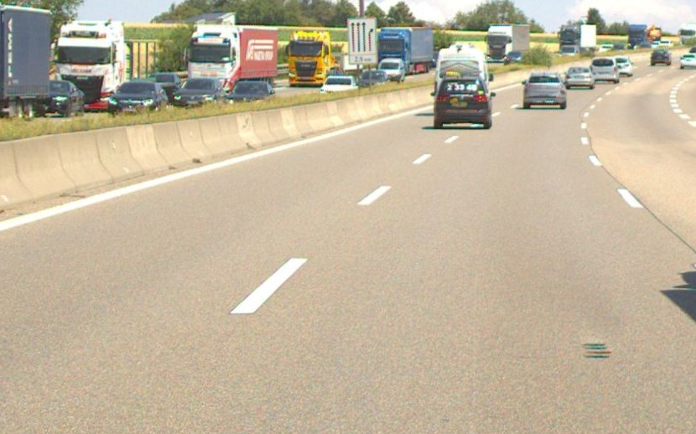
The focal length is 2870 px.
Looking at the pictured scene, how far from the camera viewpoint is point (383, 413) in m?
13.6

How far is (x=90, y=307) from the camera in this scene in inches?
778

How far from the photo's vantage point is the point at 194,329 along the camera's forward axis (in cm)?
1828

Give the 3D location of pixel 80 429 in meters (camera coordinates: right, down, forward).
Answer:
(-1.21, 0.95, 13.03)

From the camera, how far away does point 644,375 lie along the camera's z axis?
51.5ft

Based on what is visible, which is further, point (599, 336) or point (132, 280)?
point (132, 280)

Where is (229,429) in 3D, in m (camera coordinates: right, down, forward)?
(-0.53, 0.95, 12.99)

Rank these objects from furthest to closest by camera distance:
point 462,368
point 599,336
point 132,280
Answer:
point 132,280 → point 599,336 → point 462,368

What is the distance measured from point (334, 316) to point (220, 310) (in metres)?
0.99

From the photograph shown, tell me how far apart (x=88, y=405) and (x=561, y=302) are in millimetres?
7409

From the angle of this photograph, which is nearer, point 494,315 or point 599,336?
point 599,336

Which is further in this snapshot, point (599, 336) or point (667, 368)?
point (599, 336)

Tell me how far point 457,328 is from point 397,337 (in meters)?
0.89

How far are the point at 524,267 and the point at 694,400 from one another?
10.3 m

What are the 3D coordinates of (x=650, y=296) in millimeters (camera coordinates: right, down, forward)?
(2253, 591, 21392)

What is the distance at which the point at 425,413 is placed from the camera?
13729mm

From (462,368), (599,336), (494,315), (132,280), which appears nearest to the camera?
(462,368)

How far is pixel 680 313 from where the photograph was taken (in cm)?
1981

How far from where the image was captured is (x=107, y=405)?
1391 centimetres

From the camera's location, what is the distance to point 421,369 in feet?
51.9

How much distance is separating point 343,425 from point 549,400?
1443 mm

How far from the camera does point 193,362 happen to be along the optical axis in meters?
16.2

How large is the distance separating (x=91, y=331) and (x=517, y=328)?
2.76 metres
